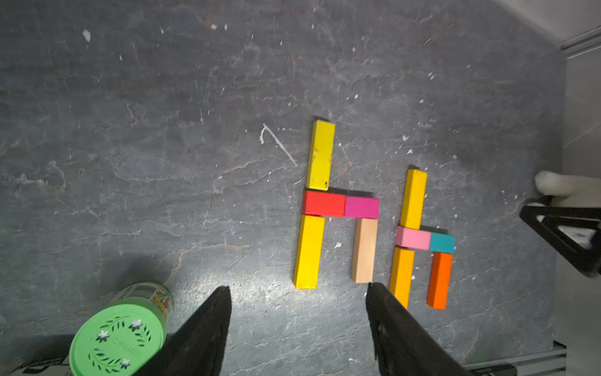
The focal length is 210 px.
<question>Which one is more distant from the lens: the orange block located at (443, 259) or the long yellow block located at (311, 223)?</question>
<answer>orange block</answer>
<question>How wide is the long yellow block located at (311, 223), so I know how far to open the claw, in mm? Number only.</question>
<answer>32</answer>
